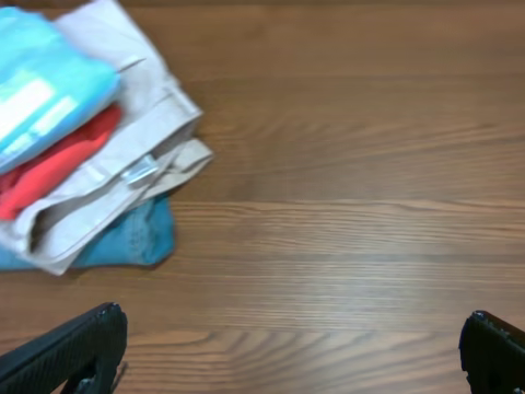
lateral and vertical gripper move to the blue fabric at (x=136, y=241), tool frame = Left: 18 centimetres; down: 15 centimetres.
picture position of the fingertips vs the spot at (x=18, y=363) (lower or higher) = Higher.
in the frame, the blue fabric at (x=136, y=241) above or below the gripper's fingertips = Above.
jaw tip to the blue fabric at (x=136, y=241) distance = 36 centimetres.
